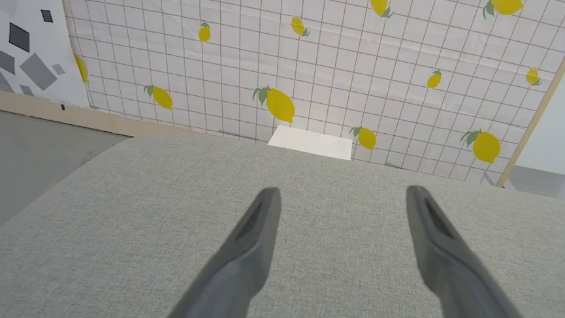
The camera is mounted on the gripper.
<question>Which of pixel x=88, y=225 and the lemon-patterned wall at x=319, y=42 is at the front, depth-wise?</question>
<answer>Pixel x=88, y=225.</answer>
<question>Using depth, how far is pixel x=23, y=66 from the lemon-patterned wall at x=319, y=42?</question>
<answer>88.4 cm.</answer>
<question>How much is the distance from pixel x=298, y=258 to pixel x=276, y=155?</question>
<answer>17.2 cm.</answer>
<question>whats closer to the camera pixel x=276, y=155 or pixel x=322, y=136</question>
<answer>Pixel x=276, y=155.</answer>
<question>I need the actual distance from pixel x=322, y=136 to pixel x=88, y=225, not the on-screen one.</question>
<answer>69.4 cm.</answer>
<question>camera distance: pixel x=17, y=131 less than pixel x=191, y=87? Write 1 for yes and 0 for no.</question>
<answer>0</answer>
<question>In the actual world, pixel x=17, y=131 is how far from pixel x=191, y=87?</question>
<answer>59.5 cm.</answer>
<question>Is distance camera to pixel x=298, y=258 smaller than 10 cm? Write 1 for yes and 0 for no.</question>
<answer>0</answer>
